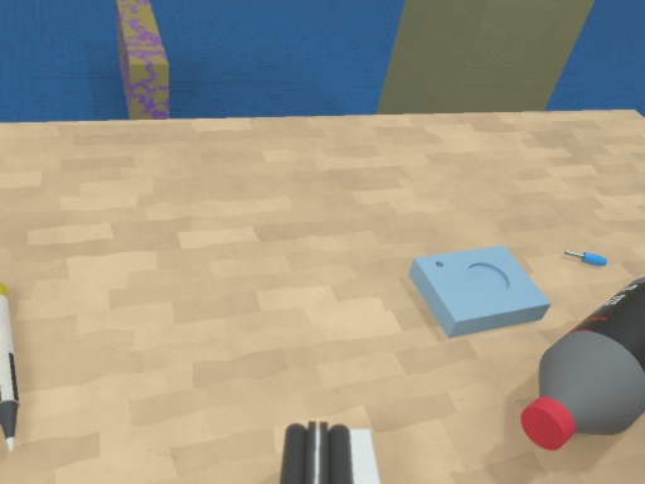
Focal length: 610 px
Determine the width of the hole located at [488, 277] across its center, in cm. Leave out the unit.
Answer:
4
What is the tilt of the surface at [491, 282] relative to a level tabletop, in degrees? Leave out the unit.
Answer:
0
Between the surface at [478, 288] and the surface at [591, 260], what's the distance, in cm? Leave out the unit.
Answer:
15
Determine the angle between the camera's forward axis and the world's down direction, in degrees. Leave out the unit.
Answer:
49
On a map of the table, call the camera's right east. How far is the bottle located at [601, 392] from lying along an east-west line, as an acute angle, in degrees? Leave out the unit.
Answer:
40
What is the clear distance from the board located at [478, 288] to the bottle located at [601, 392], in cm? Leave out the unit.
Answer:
3
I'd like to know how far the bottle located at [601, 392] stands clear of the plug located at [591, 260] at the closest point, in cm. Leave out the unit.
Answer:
7
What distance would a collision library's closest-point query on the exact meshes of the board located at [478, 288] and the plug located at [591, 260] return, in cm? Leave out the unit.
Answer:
7
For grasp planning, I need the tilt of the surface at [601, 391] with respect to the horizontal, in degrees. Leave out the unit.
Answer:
39
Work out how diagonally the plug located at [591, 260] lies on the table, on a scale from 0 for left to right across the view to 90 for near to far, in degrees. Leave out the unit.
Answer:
10
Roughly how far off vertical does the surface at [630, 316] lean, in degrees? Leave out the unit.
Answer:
73
